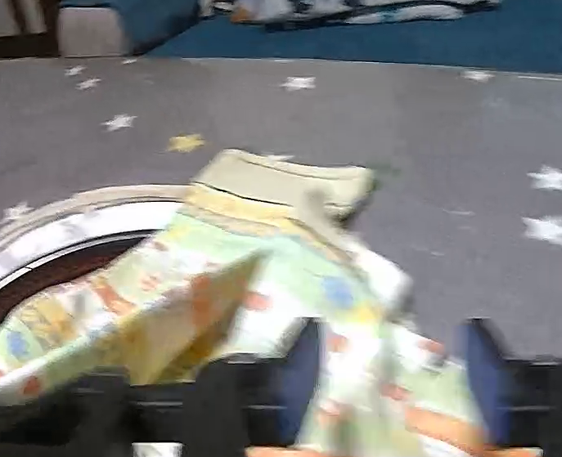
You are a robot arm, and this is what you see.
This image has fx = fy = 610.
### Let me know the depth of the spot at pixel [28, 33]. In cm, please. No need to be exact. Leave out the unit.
269

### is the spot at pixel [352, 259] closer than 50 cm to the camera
Yes

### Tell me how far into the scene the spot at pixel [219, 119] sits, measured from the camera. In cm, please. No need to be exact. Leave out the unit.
45

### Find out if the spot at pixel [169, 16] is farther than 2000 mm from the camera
No

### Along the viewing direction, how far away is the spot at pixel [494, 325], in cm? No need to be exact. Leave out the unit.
25

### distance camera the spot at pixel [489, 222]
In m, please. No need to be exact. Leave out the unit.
0.31

